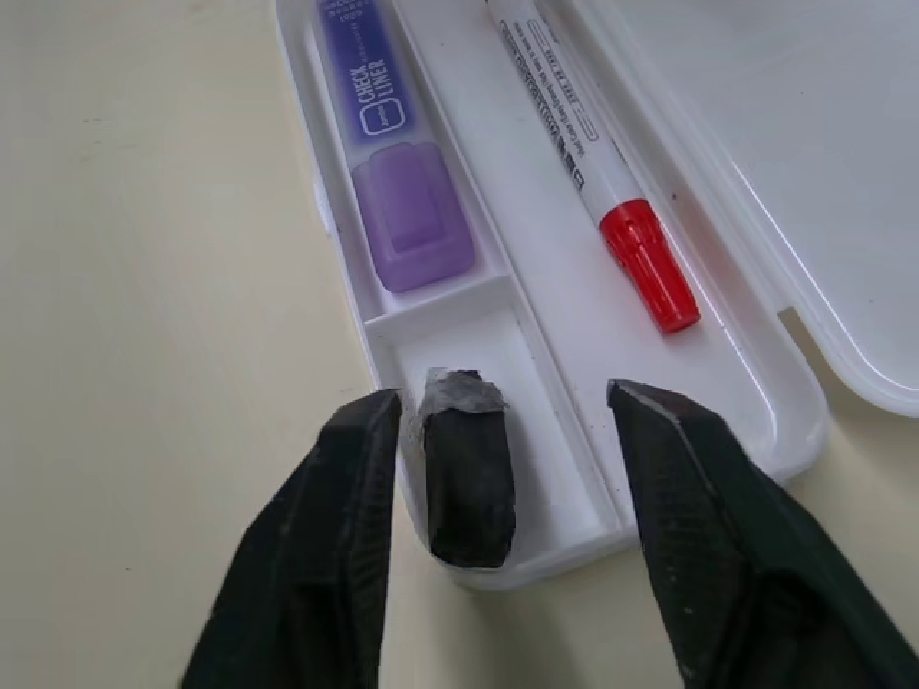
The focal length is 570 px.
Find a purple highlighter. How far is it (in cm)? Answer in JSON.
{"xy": [417, 226], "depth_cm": 14.5}
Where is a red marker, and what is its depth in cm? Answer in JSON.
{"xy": [626, 221], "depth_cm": 14.4}
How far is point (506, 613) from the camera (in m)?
0.123
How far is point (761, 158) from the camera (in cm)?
15.0
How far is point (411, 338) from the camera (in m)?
0.152
